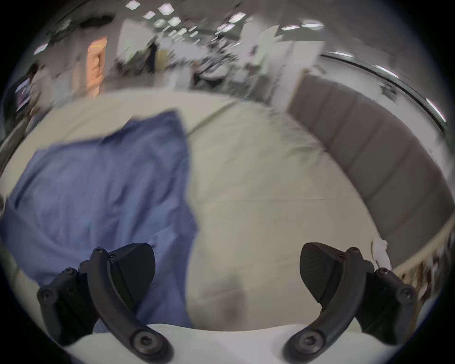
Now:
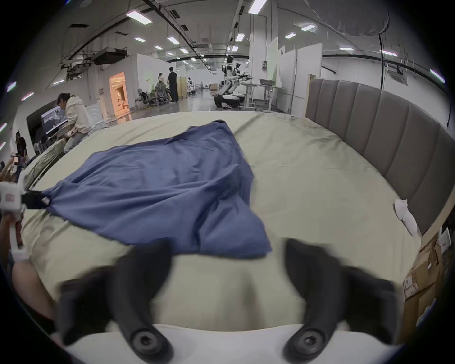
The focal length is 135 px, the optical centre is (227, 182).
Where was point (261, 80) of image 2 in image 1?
[246, 64]
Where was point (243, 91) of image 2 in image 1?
[224, 72]
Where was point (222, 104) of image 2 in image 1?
[199, 83]
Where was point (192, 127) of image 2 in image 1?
[132, 121]
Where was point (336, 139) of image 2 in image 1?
[319, 149]
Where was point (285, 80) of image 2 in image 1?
[272, 68]
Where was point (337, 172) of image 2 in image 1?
[318, 206]
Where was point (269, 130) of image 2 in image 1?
[241, 129]
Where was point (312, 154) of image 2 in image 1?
[291, 173]
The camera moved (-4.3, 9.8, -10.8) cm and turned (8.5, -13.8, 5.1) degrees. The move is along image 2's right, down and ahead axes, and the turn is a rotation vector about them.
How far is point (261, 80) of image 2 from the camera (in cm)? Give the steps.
In image 1: (246, 64)
Lens distortion: too large to triangulate
Depth ≈ 281.8 cm
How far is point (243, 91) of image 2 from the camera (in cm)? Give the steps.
In image 1: (224, 72)
Lens distortion: too large to triangulate
Depth ≈ 432.8 cm
